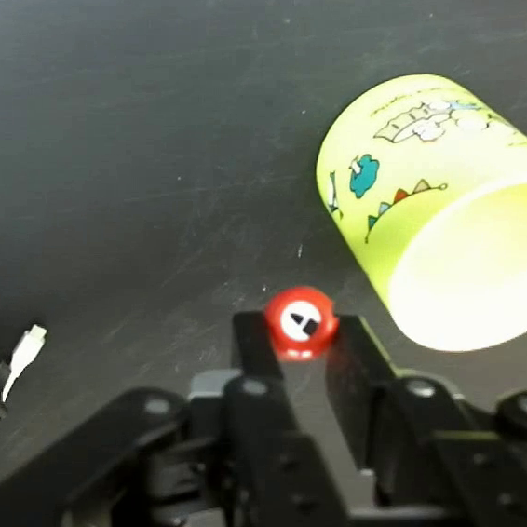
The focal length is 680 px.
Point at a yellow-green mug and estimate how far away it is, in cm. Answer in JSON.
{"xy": [479, 231], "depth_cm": 32.4}
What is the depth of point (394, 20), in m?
0.298
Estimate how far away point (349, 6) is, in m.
0.291
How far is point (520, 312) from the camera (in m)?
0.294
